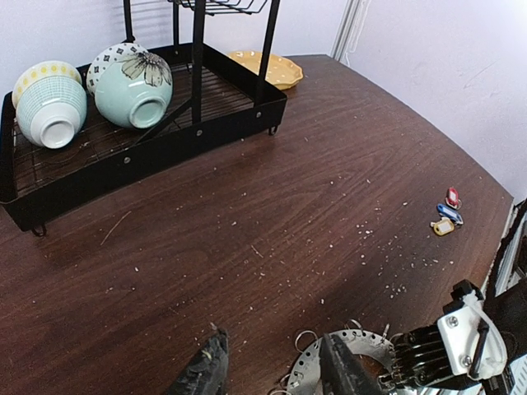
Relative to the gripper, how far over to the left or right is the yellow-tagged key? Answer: Right: 10.3 inches.
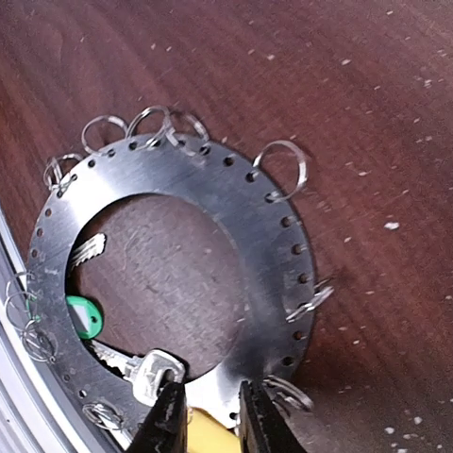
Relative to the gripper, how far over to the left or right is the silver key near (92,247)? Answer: Left: 2.2 inches.
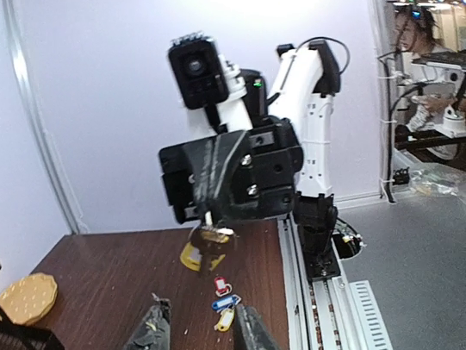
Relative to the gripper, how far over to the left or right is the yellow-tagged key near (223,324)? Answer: Right: 1.5 inches.
